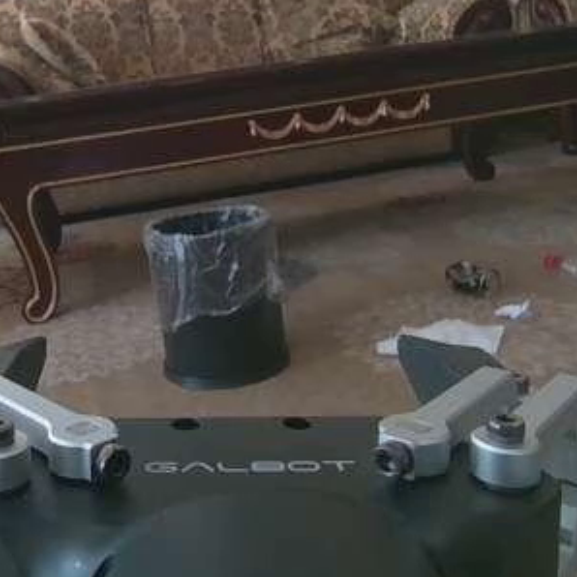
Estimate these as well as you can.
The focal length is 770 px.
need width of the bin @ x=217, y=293 20.8 centimetres.
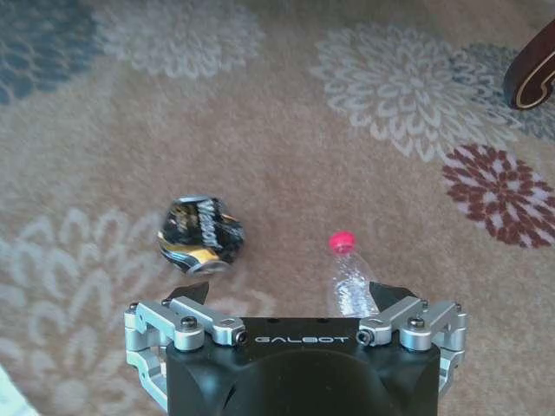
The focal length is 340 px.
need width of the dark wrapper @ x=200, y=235 9.8 centimetres.
